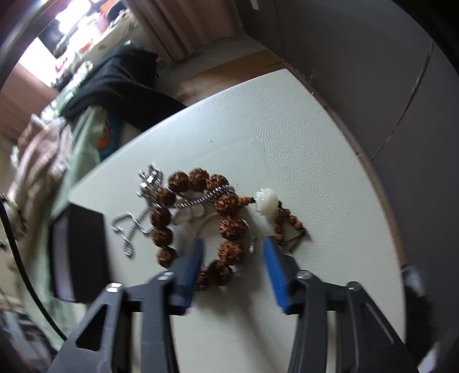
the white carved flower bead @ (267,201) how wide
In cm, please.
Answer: 1.6 cm
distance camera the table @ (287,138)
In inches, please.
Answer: 5.5 in
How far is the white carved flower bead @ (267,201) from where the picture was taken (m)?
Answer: 0.115 m
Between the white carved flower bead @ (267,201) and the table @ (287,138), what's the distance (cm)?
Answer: 6.2 cm
